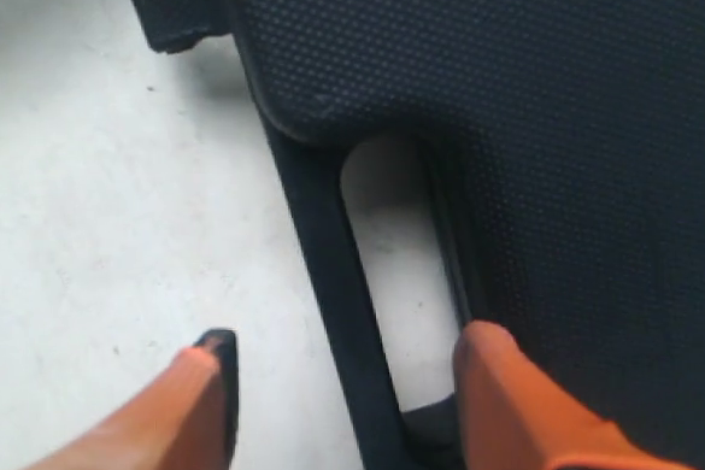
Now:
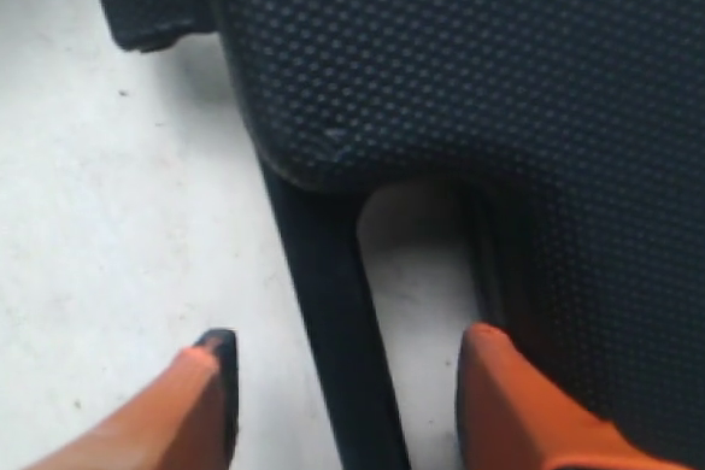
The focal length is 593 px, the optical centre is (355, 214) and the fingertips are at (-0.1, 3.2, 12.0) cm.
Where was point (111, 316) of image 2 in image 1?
[143, 273]
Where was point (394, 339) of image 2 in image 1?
[376, 282]
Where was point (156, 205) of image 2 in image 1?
[178, 179]
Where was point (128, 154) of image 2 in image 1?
[155, 138]
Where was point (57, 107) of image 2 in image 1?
[98, 103]
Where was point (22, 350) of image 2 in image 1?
[70, 305]
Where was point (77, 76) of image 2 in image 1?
[114, 76]
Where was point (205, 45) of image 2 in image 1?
[219, 46]
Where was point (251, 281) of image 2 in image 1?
[257, 240]
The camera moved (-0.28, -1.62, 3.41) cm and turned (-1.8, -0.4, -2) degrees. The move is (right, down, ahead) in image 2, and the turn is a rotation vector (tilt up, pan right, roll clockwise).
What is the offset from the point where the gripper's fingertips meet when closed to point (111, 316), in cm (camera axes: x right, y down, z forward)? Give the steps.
Same point in image 1: (143, 273)
Lens distortion: small
Corrected for the turn = (143, 273) rotated by (1.8, 0.4, 2) degrees = (147, 247)
Parallax in y = 247 - 316 = -69 px
Pixels from centre = 247 - 214 = 33 px
Depth = (focal length × move down - pixels from centre × move ahead) / parallax = (593 × (-1.62) - 33 × 3.41) / (-69) = (-960.66 - 112.53) / (-69) = -1073.19 / (-69) = 15.6 cm
Right of the camera = (x - centre x) × depth / focal length = (111 - 355) × 15.6 / 593 = -6.4 cm
Down from the camera = (y - centre y) × depth / focal length = (316 - 214) × 15.6 / 593 = 2.7 cm
Offset = (right, down, depth) - fingertips = (-6.4, 2.7, 15.6) - (-0.1, 3.2, 12.0) = (-6.3, -0.5, 3.6) cm
If I closed now, would that point be between the fingertips? no
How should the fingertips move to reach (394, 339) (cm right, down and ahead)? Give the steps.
Same point in image 1: (376, 282)
Lens distortion: small
Corrected for the turn = (376, 282) rotated by (1.8, 0.4, 2) degrees = (378, 264)
Parallax in y = 264 - 339 = -75 px
Pixels from centre = 264 - 214 = 50 px
Depth = (focal length × move down - pixels from centre × move ahead) / parallax = (593 × (-1.62) - 50 × 3.41) / (-75) = (-960.66 - 170.5) / (-75) = -1131.16 / (-75) = 15.1 cm
Right of the camera = (x - centre x) × depth / focal length = (394 - 355) × 15.1 / 593 = 1.0 cm
Down from the camera = (y - centre y) × depth / focal length = (339 - 214) × 15.1 / 593 = 3.2 cm
Offset = (right, down, depth) - fingertips = (1.0, 3.2, 15.1) - (-0.1, 3.2, 12.0) = (1.1, 0.0, 3.1) cm
If I closed now, would that point be between the fingertips? no
